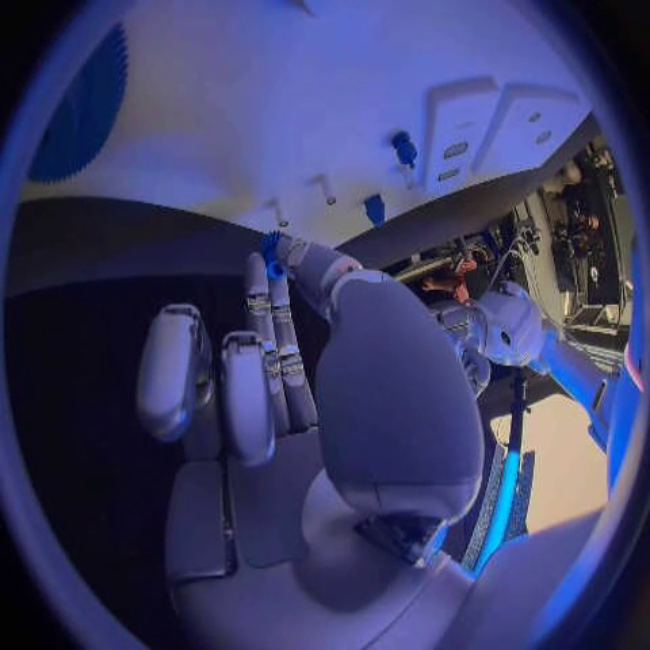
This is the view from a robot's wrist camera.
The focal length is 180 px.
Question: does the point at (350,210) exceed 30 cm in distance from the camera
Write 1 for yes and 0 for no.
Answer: 0

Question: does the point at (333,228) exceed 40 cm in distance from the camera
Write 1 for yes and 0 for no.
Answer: 0

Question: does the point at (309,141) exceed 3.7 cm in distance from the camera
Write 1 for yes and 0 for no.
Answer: 1

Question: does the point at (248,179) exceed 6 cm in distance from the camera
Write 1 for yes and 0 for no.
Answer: 1

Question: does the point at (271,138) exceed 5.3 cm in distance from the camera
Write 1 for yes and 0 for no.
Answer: 1

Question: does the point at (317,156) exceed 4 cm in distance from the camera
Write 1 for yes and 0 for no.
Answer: 1

